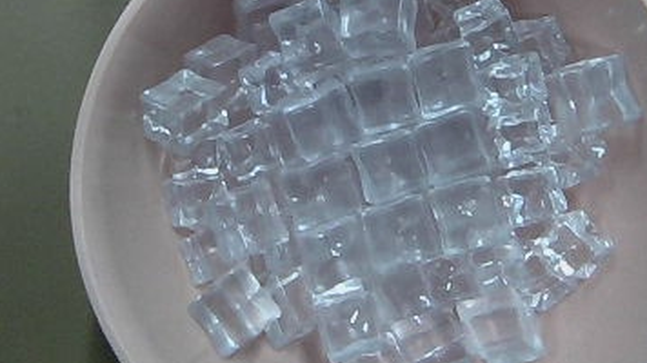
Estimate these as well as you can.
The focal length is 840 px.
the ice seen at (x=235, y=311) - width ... 2.6 centimeters
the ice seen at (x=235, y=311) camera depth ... 31.2 centimeters
